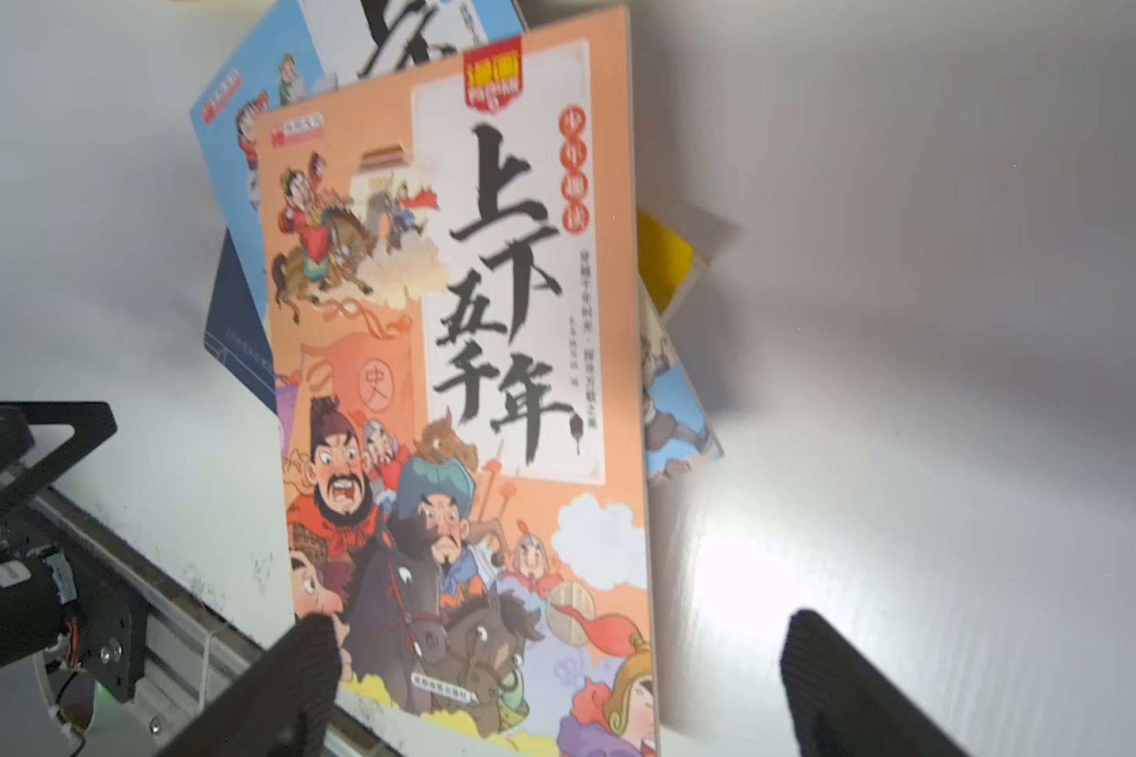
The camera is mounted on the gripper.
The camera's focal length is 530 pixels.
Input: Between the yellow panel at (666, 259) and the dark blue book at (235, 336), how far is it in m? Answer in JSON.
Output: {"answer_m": 0.220}
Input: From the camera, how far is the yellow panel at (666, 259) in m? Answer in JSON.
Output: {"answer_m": 0.176}
